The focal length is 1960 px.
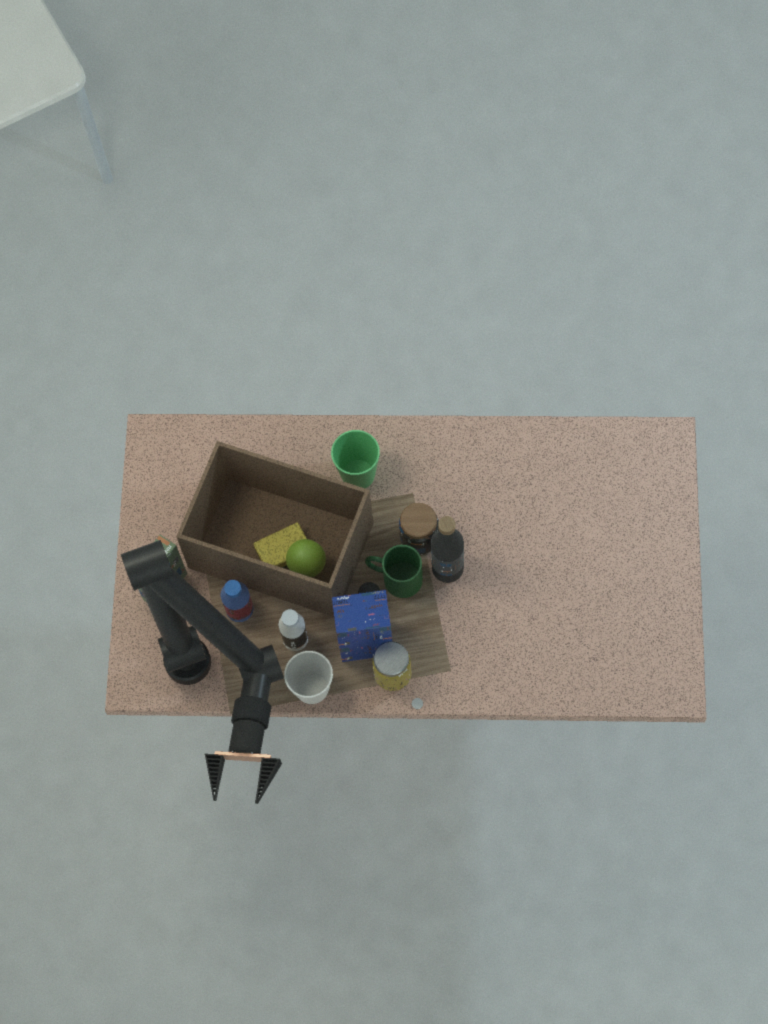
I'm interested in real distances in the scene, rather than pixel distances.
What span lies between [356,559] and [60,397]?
4.835ft

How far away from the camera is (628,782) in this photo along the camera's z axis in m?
4.466

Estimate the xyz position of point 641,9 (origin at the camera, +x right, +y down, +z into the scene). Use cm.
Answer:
(68.6, -133.9, 522.3)

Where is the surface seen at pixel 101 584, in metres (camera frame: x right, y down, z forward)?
(-0.676, 0.173, 4.688)

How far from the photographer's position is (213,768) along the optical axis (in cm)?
342.9

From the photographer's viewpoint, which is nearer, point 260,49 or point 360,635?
point 360,635

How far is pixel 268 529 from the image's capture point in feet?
12.211

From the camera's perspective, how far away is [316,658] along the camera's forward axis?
3.556m

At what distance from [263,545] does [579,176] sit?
1.806m

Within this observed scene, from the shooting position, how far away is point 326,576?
3.683 m

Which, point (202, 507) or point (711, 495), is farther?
point (711, 495)

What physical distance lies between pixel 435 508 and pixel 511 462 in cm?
17.3

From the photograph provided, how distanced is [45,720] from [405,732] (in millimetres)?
840

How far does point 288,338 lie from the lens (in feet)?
16.101

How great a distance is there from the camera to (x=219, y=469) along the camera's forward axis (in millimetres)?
3666

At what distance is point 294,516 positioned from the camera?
3730mm

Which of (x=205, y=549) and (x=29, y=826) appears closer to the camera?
(x=205, y=549)
